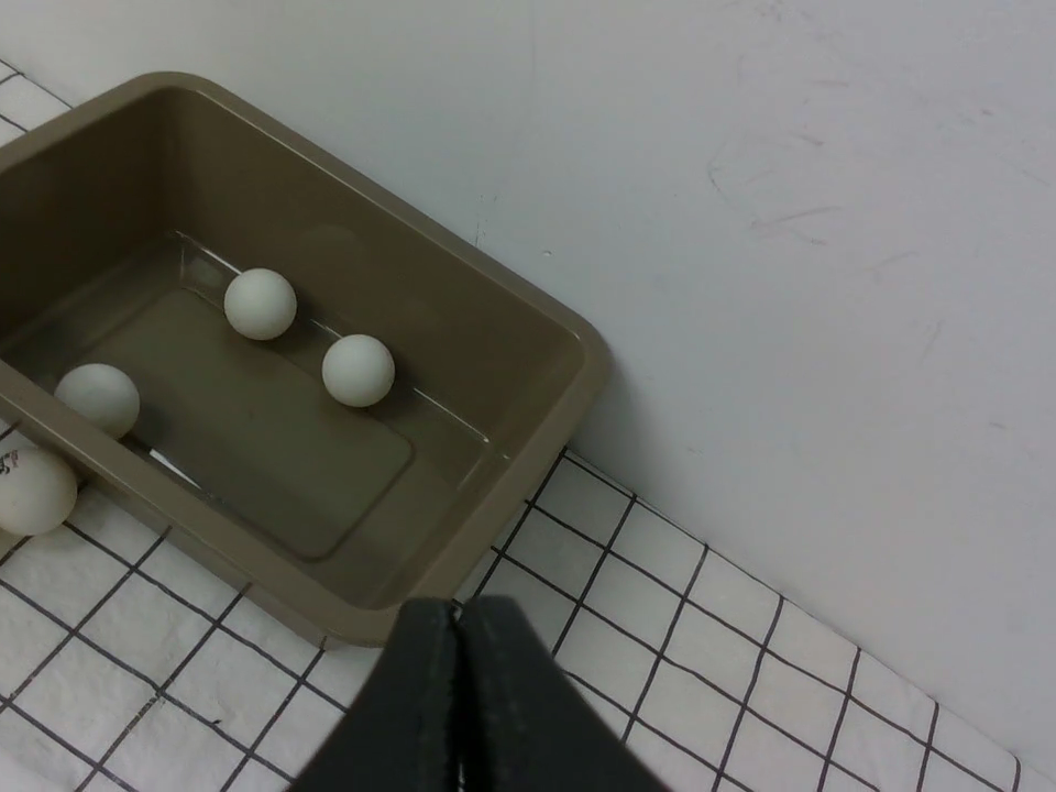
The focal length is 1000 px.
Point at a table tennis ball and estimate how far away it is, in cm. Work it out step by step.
Position in the image: (359, 366)
Endpoints: (322, 370), (394, 370)
Span in pixels = 394 - 322 = 72 px
True span: about 3.9 cm
Distance from the camera = focal length * true span / span in pixels = 1000 * 3.9 / 72 = 54.2 cm
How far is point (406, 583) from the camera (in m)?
0.489
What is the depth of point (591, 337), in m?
0.512
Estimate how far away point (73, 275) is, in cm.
55.3
